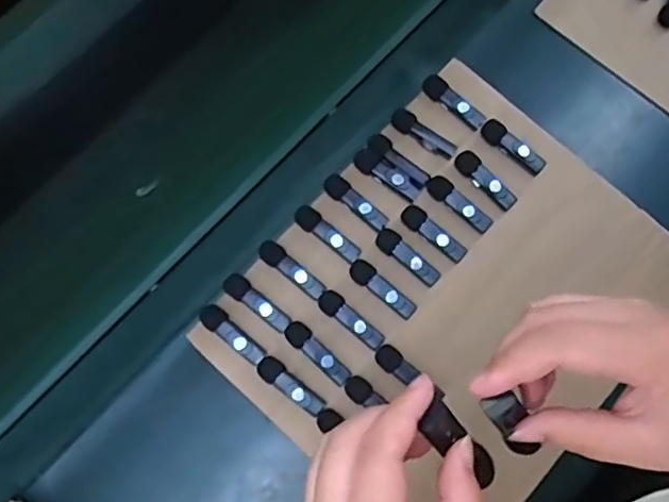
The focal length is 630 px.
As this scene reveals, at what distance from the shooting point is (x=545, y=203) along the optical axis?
0.549 m

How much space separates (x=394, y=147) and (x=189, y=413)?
29.9 cm

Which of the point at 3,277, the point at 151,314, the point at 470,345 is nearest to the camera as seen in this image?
the point at 470,345

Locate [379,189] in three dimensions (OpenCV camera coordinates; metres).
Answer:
(0.039, -0.053, 0.549)

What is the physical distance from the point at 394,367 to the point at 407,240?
0.108m

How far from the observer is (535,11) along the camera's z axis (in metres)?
0.643

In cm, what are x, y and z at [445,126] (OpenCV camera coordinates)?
(9.9, -11.2, 56.1)

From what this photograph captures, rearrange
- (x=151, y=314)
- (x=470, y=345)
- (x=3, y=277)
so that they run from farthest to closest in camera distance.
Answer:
(x=3, y=277), (x=151, y=314), (x=470, y=345)

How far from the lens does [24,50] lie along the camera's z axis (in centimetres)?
75.3

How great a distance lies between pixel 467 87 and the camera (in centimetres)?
57.0

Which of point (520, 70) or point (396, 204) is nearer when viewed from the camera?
point (396, 204)

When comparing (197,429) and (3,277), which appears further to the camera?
(3,277)

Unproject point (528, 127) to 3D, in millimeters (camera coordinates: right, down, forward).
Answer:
(176, -112, 563)

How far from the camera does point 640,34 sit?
2.050ft

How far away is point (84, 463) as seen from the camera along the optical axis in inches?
22.39

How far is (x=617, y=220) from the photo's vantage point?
1.799 ft

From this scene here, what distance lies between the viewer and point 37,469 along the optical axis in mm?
566

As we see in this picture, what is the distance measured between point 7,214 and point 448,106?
458 mm

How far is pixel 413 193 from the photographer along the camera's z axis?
1.795 ft

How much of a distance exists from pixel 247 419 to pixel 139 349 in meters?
0.117

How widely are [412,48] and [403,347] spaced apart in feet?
0.987

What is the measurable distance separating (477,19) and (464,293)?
0.956ft

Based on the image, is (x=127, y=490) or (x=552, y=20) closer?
(x=127, y=490)
